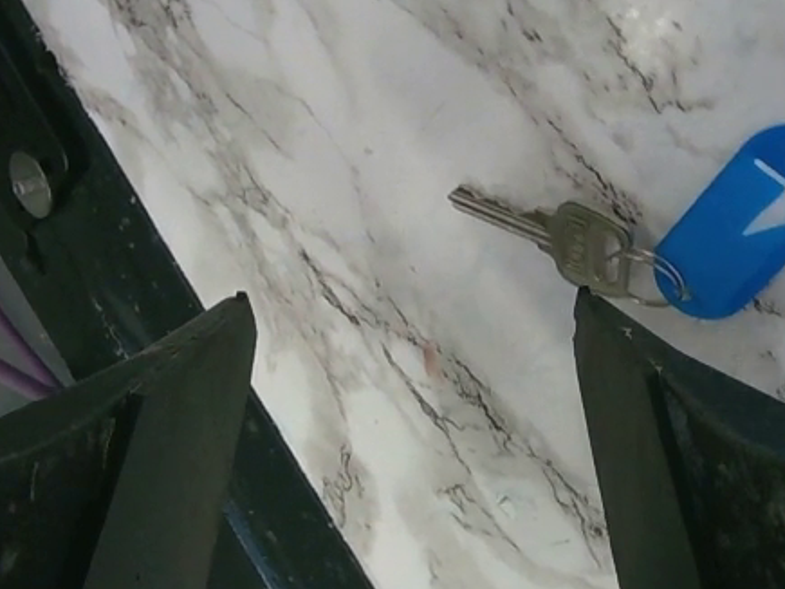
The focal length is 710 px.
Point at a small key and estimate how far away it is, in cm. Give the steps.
Pixel: (587, 241)
Edge pixels: (464, 186), (629, 269)
Size in the image = sqrt((629 - 464)^2 + (269 - 186)^2) = 185 px
Physical size: about 4.7 cm
Depth = focal length * physical size / size in the image = 710 * 4.7 / 185 = 18.0 cm
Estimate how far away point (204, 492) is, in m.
0.116
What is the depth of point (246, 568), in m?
0.315
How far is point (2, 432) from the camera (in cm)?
8.0
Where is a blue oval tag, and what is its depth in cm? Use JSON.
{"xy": [784, 186], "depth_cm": 14.3}
